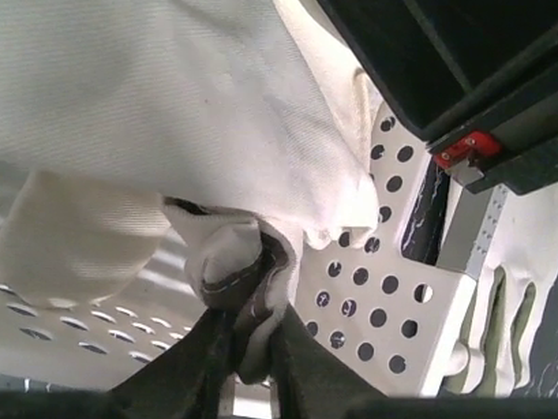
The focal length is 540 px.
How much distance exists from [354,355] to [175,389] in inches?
5.97

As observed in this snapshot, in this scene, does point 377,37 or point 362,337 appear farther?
point 362,337

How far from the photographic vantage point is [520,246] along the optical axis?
371 millimetres

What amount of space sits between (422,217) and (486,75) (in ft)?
0.66

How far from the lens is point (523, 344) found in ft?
1.28

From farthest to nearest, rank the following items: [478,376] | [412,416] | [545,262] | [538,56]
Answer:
[545,262]
[478,376]
[538,56]
[412,416]

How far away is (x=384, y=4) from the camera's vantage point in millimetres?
137

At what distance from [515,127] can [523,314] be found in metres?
0.30

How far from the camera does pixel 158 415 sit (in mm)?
66

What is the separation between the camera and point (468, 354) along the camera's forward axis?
0.34 metres

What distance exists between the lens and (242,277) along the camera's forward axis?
13.3 cm

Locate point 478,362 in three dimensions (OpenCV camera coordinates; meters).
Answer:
(0.131, 0.101, 0.352)

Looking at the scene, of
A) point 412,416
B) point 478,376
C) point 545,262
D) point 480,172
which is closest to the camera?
point 412,416

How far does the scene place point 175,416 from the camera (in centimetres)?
6.3

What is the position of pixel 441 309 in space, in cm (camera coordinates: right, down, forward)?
(6.3, 3.9, 20.9)

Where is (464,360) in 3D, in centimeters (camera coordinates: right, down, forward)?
(11.3, 9.3, 32.6)

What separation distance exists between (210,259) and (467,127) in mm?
69

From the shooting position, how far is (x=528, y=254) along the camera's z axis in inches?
14.77

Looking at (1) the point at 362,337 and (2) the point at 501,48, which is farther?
(1) the point at 362,337

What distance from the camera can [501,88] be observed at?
4.75 inches

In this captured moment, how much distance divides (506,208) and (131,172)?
0.29 meters

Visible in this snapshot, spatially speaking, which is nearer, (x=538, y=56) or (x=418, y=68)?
(x=538, y=56)

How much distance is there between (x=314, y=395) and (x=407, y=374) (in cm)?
14.1
